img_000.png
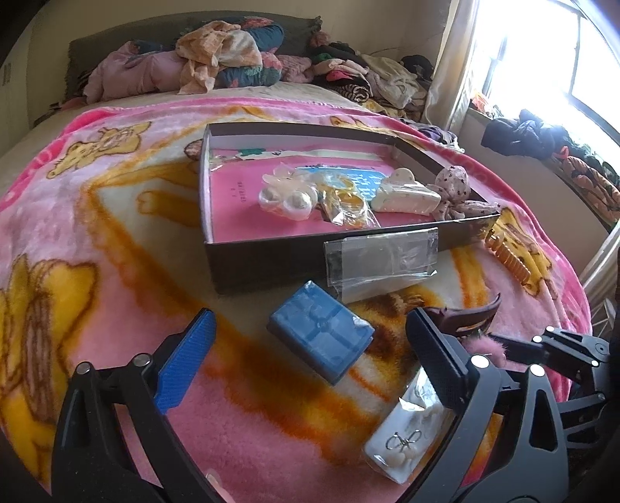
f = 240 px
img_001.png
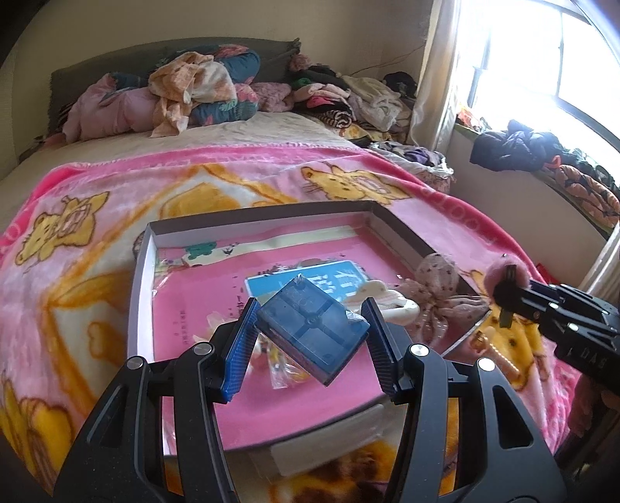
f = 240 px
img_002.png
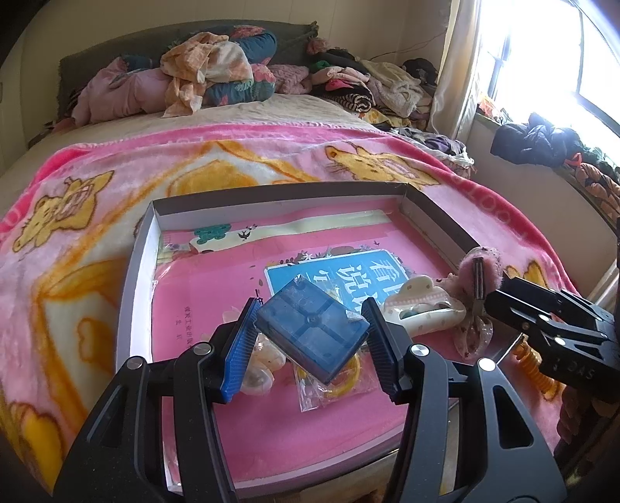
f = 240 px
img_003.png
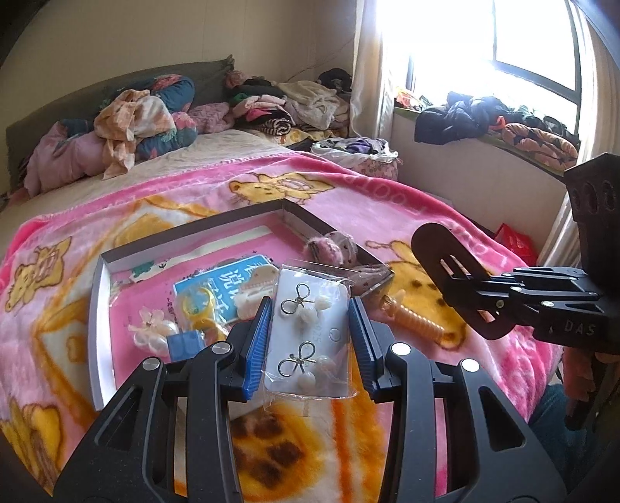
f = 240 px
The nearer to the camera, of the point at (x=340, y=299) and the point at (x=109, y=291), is the point at (x=340, y=299).
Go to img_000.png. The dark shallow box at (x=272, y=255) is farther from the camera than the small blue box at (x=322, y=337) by 2 cm.
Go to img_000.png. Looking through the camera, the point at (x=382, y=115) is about 63 cm away.
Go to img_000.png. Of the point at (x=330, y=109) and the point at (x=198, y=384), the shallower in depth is the point at (x=198, y=384).
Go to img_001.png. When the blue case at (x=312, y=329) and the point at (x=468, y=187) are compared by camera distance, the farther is the point at (x=468, y=187).
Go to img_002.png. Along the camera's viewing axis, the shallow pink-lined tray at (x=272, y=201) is 24 cm out.
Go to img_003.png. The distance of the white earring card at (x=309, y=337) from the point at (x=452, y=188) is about 167 cm.
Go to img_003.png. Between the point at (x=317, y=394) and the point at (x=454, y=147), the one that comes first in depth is the point at (x=317, y=394).
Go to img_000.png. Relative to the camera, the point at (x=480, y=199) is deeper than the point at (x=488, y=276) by 5 cm.
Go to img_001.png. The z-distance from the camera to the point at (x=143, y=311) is 15 cm.
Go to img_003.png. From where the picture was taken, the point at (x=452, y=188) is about 139 cm away.
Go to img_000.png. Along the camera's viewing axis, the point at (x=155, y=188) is 19 cm out.
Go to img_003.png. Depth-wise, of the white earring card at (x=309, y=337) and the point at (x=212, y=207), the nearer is the white earring card at (x=309, y=337).
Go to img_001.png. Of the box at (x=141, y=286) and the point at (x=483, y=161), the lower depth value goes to the box at (x=141, y=286).
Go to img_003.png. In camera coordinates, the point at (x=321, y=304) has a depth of 11 cm.
